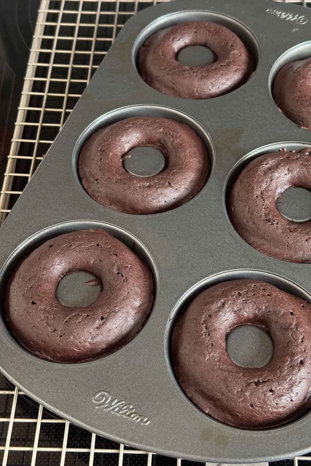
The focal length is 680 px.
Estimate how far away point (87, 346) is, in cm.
34.7
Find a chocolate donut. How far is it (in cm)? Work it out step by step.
Position in the image: (84, 322)
Endpoints: (8, 322), (150, 273)
Size in the image = √((150 - 8)² + (322 - 273)²) = 150 px
Actual size ≈ 7.8 cm
Distance = focal length × actual size / size in the image = 680 × 7.8 / 150 = 35.4 cm
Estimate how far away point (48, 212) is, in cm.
38.2
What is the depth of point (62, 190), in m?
0.389
